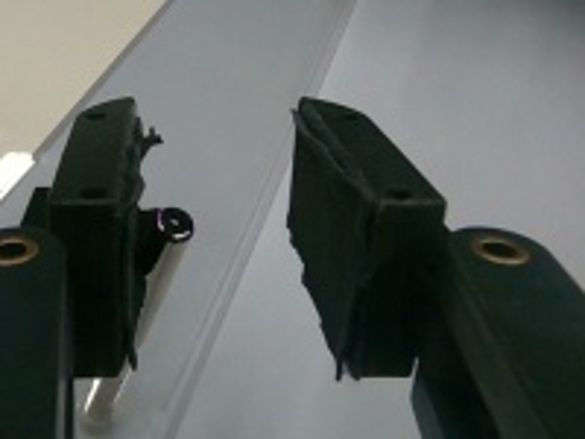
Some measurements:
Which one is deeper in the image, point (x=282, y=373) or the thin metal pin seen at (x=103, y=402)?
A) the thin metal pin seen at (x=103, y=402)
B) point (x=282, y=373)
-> B) point (x=282, y=373)
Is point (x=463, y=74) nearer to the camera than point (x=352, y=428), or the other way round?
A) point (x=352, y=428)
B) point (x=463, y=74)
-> A) point (x=352, y=428)
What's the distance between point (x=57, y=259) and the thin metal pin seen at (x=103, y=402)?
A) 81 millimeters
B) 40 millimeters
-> A) 81 millimeters
